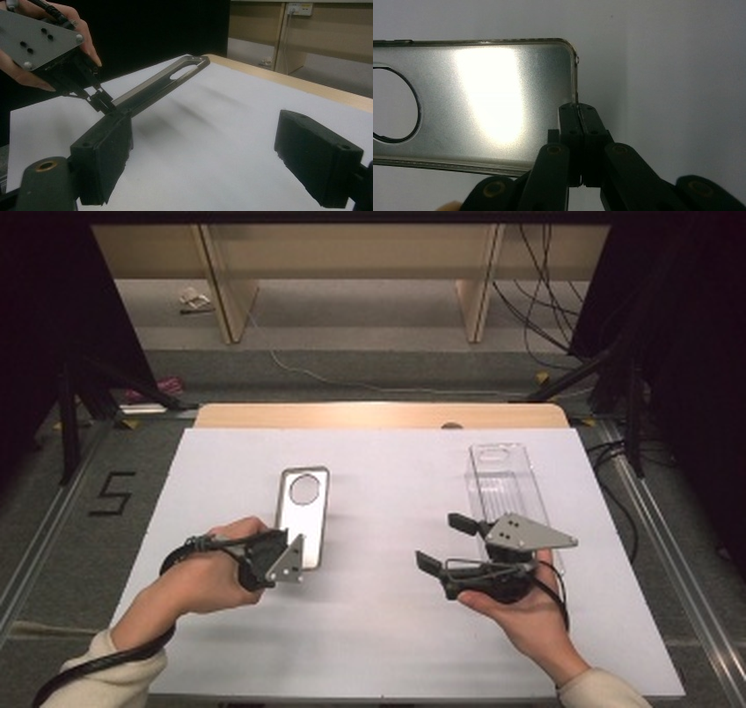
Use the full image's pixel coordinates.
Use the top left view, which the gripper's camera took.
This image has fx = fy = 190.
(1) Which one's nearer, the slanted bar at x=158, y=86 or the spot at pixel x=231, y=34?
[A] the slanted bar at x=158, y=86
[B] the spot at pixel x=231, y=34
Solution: A
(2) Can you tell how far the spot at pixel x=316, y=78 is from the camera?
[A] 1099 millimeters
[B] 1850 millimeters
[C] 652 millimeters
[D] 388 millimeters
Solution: B
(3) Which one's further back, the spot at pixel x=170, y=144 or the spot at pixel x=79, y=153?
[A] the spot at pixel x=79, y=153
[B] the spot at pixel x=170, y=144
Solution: B
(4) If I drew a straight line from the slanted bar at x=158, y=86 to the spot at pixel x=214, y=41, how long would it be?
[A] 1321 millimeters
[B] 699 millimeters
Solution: A
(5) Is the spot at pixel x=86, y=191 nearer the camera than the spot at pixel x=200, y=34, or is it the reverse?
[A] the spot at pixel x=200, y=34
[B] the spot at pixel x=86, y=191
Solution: B
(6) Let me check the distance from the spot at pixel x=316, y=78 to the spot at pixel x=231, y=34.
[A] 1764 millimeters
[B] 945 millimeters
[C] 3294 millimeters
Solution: B
